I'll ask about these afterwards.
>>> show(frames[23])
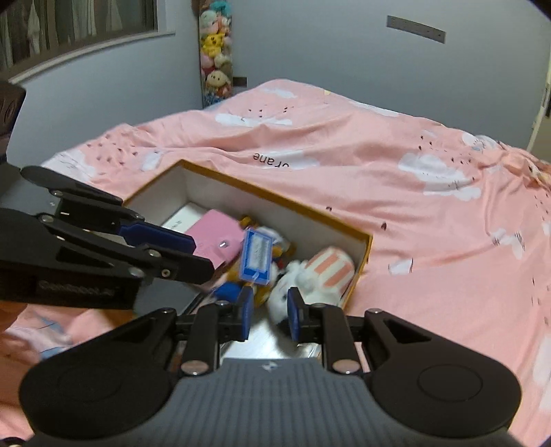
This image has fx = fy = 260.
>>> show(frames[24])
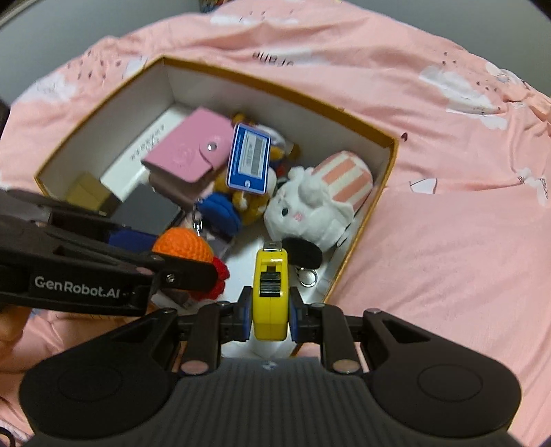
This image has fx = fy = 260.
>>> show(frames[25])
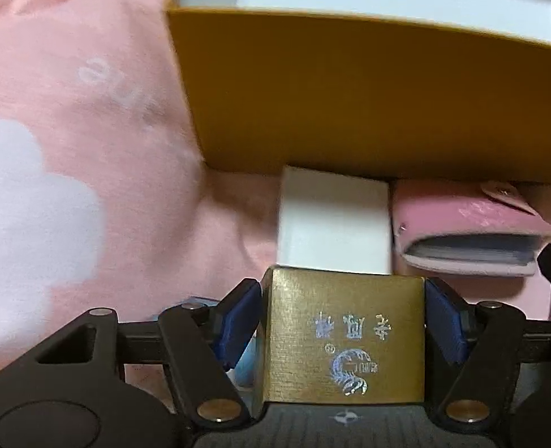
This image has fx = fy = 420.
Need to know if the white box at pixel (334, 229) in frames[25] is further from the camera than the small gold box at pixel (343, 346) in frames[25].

yes

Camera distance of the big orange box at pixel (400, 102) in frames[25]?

It's 0.180 m away.

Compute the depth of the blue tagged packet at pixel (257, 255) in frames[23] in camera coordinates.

0.292 m.

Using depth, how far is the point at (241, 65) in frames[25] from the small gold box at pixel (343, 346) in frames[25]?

The distance is about 0.115 m.

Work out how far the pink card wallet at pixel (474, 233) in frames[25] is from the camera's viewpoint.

It's roughly 0.170 m from the lens.

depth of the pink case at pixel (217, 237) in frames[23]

It's roughly 0.337 m from the lens.

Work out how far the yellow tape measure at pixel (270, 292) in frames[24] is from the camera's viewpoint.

Roughly 0.126 m.

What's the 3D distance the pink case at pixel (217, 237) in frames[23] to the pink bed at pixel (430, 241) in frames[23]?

~0.359 m

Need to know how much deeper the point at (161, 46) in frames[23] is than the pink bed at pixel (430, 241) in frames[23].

Close to 0.956 m.

